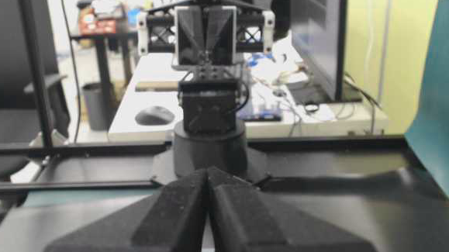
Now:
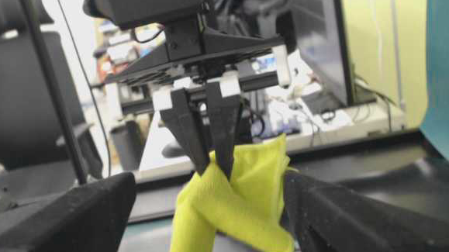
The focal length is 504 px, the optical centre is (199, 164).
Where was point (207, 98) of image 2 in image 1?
moved
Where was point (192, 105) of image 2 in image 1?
moved
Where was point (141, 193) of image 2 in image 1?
[107, 157]
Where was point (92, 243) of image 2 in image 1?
on the gripper
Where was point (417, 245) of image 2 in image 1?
on the gripper
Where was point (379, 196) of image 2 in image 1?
[355, 199]
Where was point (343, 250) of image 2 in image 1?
on the gripper
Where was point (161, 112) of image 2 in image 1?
moved
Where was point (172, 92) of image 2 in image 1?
moved
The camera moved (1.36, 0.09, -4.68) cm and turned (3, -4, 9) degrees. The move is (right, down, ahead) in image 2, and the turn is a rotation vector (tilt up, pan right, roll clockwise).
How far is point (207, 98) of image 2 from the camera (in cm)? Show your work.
In image 1: it moved, so can't triangulate
Depth by eye ≈ 38.5 cm
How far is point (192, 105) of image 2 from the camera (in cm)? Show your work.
In image 1: it moved, so can't triangulate
Depth by eye ≈ 39.9 cm
